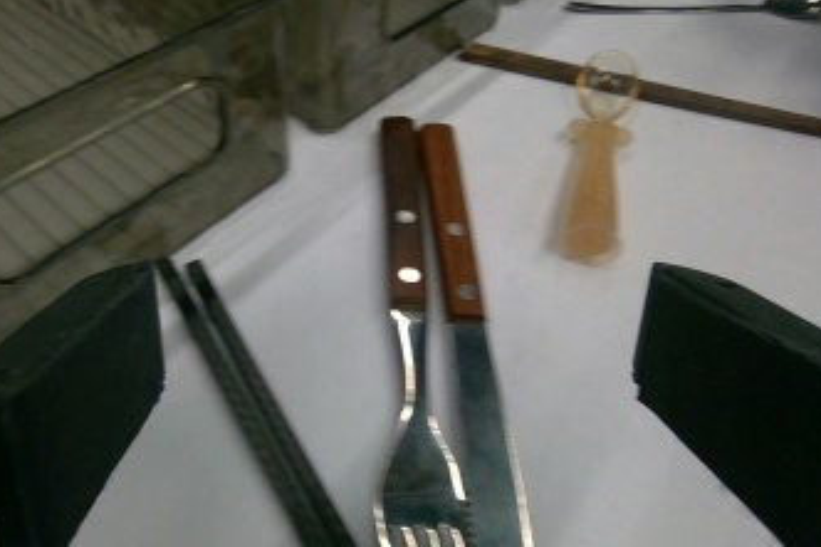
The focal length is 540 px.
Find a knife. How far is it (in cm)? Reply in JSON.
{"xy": [488, 471], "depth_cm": 15.1}
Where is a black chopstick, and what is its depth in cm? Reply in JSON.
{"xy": [206, 323], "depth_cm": 17.8}
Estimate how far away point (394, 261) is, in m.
0.188
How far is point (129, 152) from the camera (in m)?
0.208
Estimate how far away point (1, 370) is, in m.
0.061
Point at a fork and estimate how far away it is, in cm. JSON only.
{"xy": [421, 503], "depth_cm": 14.5}
